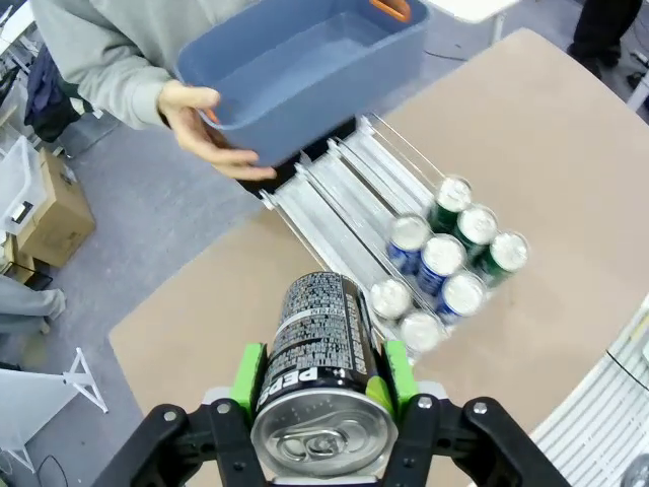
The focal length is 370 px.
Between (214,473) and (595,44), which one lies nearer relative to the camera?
(214,473)

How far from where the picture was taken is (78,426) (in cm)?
145.0

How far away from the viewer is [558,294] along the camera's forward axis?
51.1cm

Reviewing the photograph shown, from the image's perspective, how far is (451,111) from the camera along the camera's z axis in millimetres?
650

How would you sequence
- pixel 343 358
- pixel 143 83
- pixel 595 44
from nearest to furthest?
pixel 343 358, pixel 143 83, pixel 595 44

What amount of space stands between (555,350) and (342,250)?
0.389m

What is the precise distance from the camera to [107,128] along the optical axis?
2087 mm

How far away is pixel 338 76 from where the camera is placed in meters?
0.368

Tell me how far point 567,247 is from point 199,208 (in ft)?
5.256

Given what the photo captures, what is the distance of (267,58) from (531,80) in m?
0.560

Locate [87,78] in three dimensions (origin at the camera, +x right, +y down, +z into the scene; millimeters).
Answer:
(-361, -254, 429)

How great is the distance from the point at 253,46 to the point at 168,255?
4.667ft

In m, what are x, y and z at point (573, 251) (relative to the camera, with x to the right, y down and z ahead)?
(0.423, 0.008, 0.526)

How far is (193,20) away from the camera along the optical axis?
43.3 cm

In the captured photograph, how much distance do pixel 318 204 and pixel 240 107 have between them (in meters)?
0.227

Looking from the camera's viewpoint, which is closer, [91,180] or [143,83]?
[143,83]

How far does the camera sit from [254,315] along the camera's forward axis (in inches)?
23.35

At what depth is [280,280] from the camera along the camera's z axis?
0.603 metres

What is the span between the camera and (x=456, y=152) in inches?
24.39

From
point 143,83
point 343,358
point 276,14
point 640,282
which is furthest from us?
point 640,282

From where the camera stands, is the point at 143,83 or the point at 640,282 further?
the point at 640,282

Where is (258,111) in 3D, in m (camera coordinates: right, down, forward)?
(-0.091, -0.180, 0.459)

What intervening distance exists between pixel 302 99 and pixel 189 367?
18.76 inches
